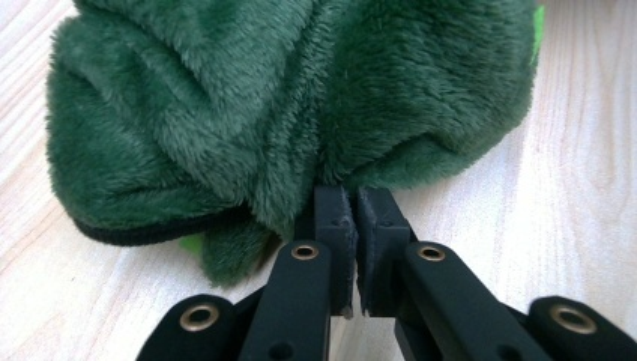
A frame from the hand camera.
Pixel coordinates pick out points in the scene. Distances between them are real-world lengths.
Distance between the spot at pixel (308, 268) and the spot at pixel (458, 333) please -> ~1.1 inches.
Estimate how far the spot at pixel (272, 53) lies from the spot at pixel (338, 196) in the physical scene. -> ~1.6 inches.
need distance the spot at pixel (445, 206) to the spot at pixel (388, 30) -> ~2.7 inches.
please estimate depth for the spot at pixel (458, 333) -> ~2.0 inches.
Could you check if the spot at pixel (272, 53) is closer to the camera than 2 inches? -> No.
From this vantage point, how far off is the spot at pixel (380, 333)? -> ~4.1 inches.
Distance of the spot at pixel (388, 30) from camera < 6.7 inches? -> Yes.
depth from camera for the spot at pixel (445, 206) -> ~4.7 inches.
